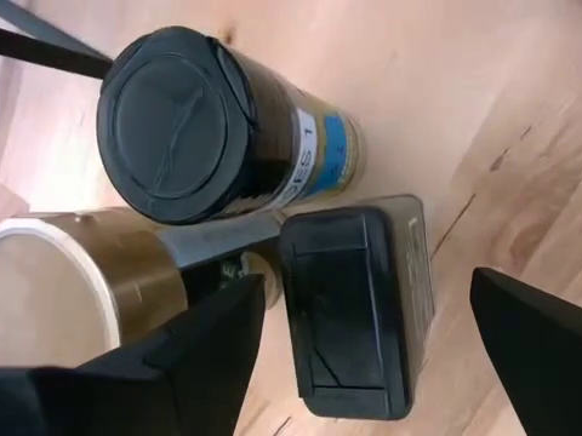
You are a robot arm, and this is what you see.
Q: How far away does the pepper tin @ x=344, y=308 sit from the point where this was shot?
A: ~102 millimetres
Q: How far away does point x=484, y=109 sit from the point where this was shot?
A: ~155 millimetres
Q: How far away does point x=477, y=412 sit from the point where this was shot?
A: ~168 millimetres
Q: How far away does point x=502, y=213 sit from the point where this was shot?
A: ~156 millimetres
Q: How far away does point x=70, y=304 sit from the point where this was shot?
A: ~101 millimetres
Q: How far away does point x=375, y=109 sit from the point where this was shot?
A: ~174 millimetres
